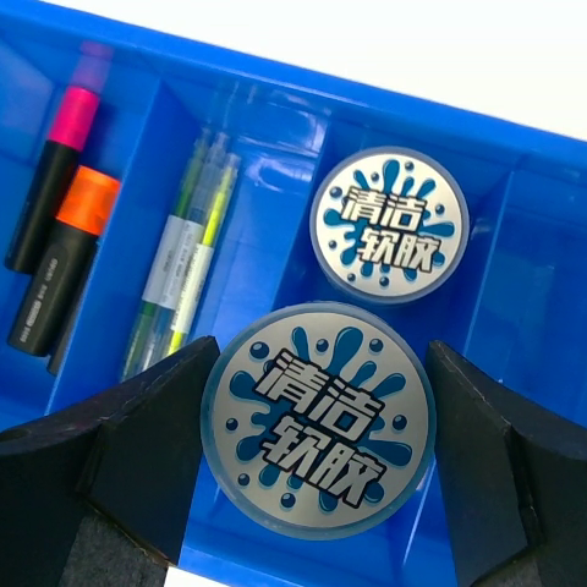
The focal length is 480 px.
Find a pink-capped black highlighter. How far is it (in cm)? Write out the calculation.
Pixel: (67, 135)
Edge pixels: (20, 271), (84, 89)
Apparent size = √((84 - 20)² + (271 - 89)²) = 193 px
Actual size ≈ 10.4 cm
Depth = focal length × actual size / apparent size = 480 × 10.4 / 193 = 25.9 cm
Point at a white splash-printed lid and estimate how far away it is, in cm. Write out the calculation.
Pixel: (389, 210)
Edge pixels: (311, 225), (467, 225)
Apparent size = 467 - 311 = 156 px
Actual size ≈ 6.2 cm
Depth = focal length × actual size / apparent size = 480 × 6.2 / 156 = 19.1 cm
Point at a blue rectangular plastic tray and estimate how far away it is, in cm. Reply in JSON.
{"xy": [579, 296], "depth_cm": 25.6}
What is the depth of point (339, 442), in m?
0.12
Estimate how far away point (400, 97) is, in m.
0.19
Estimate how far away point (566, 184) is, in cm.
20.0
